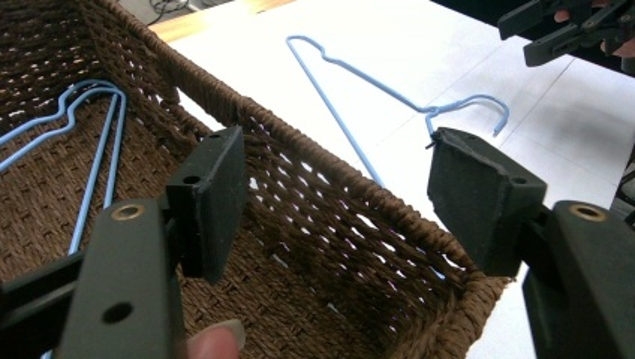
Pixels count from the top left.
Tell me the distance from the viewpoint to the spot at pixel (255,36).
Estimated at 0.450 meters.
depth of the basket wall at (337,202)
Its depth is about 0.160 meters.
I want to know how far the spot at pixel (113,63) is from the camera.
0.290 meters or so.
Of the spot at pixel (563,278) and the spot at pixel (393,314), which sits deeper in the scene?
I'd go with the spot at pixel (393,314).
Tell me the distance from the viewpoint to the spot at pixel (391,50).
Somewhere near 0.459 meters.
If I'm looking through this camera, how far away is the spot at pixel (71,178)?
Estimated at 0.264 meters.
How far does the spot at pixel (493,172) lie from the point of view of this shot?
It's roughly 0.082 meters from the lens.
What is the distance between the spot at pixel (563,278) and the basket wall at (337,202), measured point to point?
approx 0.105 meters
